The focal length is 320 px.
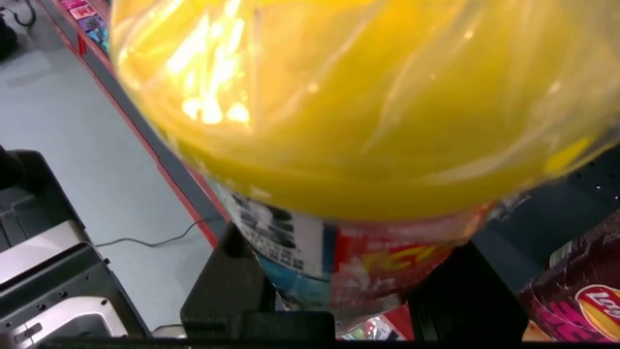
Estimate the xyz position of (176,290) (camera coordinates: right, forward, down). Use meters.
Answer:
(-0.522, 1.253, 0.446)

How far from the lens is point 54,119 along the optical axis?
1690 mm

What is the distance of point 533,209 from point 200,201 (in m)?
1.193

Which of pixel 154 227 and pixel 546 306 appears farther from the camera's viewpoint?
pixel 154 227

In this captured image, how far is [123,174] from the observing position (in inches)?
59.08

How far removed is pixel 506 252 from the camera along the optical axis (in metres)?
0.371

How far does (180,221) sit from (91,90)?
1.051 metres

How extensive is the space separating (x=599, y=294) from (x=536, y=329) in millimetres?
63

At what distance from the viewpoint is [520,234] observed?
387 millimetres

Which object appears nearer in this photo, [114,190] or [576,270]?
[576,270]

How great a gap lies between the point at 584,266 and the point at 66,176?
6.057 feet

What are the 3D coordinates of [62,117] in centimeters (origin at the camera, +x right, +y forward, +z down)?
(-131.7, 169.8, -31.0)

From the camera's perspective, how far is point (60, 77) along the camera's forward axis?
1866 mm

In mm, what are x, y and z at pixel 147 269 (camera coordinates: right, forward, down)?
(-658, 1296, 379)

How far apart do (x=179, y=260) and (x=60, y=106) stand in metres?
1.185

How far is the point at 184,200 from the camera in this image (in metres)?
1.366

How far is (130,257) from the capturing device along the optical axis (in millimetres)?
1322

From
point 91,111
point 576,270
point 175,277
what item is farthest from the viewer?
point 91,111

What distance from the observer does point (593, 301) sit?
7.44 inches

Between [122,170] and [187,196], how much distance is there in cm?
41.4

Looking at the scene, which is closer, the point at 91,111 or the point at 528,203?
the point at 528,203

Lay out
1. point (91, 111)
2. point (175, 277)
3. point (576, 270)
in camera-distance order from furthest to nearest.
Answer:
point (91, 111) → point (175, 277) → point (576, 270)

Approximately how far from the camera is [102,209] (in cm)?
140.8
